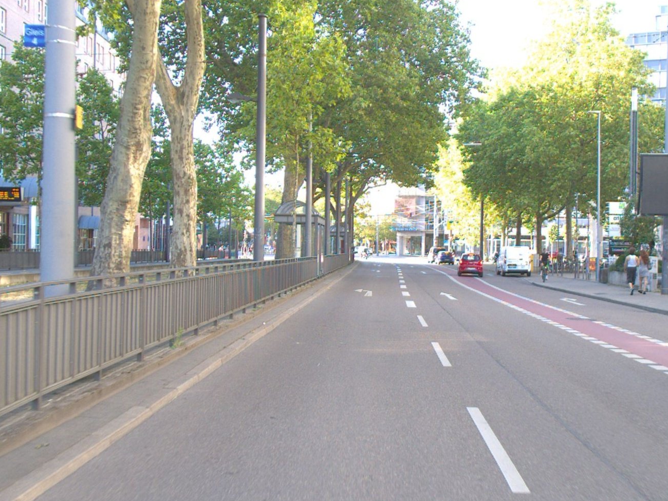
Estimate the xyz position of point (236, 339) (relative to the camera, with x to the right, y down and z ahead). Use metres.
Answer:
(-1.56, 1.37, 13.38)

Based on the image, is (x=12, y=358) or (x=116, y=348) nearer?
(x=12, y=358)

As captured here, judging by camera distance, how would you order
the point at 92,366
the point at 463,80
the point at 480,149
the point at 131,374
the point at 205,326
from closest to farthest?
1. the point at 92,366
2. the point at 131,374
3. the point at 205,326
4. the point at 463,80
5. the point at 480,149

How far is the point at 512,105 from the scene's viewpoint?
211ft

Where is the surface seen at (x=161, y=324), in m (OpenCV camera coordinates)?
(-2.07, 0.84, 10.06)

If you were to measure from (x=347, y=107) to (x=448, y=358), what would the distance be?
2571 cm

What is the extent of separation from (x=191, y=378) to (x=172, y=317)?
119 centimetres

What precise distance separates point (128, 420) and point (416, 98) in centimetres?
3752

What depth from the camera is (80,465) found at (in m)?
5.89

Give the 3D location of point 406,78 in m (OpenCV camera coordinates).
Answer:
(3.36, -7.58, 38.18)

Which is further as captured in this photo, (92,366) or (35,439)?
(92,366)

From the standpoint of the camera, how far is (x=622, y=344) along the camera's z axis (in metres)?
15.2

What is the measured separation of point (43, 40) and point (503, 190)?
70970 millimetres

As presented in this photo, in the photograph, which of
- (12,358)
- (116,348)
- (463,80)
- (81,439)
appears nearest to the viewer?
(12,358)

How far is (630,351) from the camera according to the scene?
1417 cm

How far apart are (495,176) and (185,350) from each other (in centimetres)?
5501

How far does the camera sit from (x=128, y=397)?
26.9 feet

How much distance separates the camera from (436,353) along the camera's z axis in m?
13.1

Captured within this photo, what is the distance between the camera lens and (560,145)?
213 feet

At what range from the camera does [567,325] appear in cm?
1892

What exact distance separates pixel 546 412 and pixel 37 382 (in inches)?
191

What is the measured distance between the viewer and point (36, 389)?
21.2ft

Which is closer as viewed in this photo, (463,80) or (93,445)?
(93,445)
